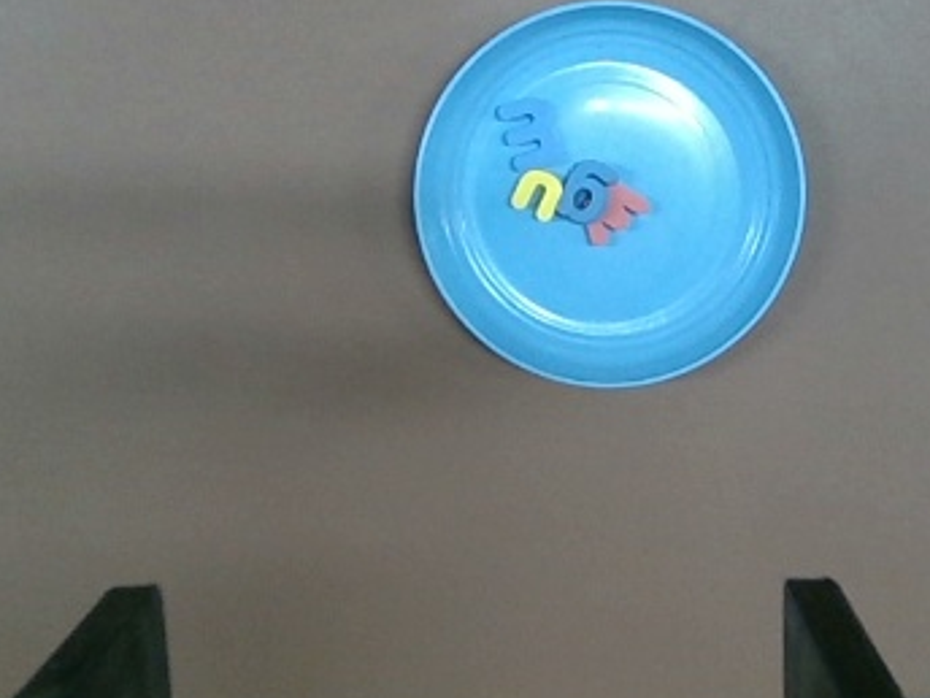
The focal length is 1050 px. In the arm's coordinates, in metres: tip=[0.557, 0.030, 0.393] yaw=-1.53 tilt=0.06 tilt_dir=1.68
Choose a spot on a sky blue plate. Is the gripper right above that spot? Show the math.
Sky blue plate: pixel (690, 266)
Going straight down, the gripper lands at: (561, 240)
Offset right in the picture: about 0.067 m
Offset up in the picture: about -0.014 m
Picture right, in the arm's axes = (cos(yaw), sin(yaw)) = (cos(-1.53), sin(-1.53)) = (0.041, -0.999)
Picture up, in the arm's axes = (-sin(yaw), cos(yaw)) = (0.999, 0.041)
Move = offset right * picture right + offset up * picture up = 0.067 * (0.041, -0.999) + (-0.014) * (0.999, 0.041) = (-0.011, -0.068) m
Target = tip + move = (0.557, 0.030) + (-0.011, -0.068) = (0.546, -0.038) m
Distance to move = sqrt((-0.011)^2 + (-0.068)^2) = 0.069 m
Lined up (within 0.02 m)? 0.069 >= 0.02, so no
